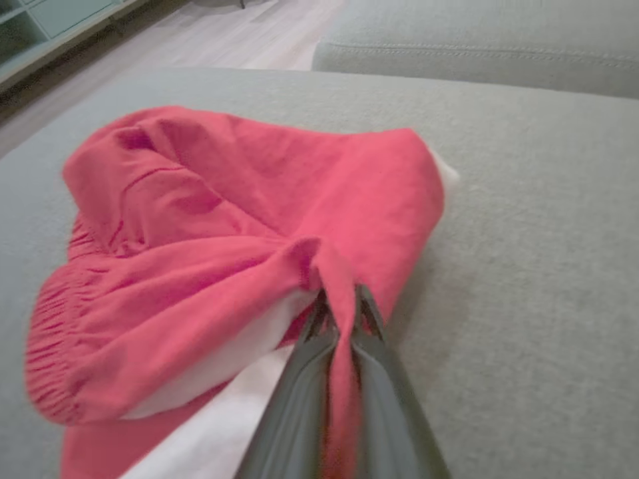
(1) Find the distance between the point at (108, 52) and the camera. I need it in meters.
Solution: Approximately 1.668 meters.
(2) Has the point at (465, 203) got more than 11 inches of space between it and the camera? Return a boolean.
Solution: False
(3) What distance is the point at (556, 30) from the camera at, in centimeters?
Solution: I'd estimate 36.2 centimeters.
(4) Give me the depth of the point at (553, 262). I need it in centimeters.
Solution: 14.8 centimeters or so.
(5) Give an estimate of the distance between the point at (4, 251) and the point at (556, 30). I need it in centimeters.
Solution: roughly 55.9 centimeters
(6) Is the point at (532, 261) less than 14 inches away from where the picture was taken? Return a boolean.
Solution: True
